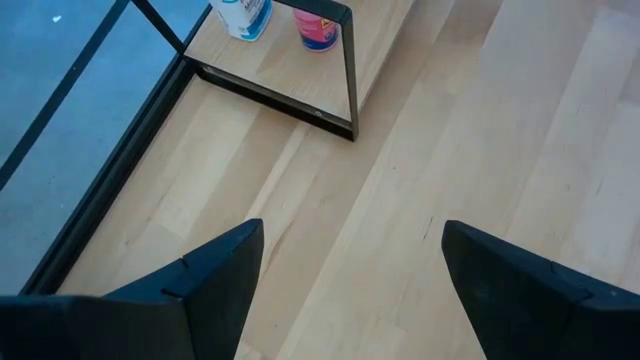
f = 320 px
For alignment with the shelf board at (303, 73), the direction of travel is left.
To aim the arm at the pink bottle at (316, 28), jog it 2 cm left and 9 cm up.
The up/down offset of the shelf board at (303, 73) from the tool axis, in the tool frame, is 5 cm up.
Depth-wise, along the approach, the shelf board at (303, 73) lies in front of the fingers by 24 cm.
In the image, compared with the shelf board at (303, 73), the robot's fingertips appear lower.
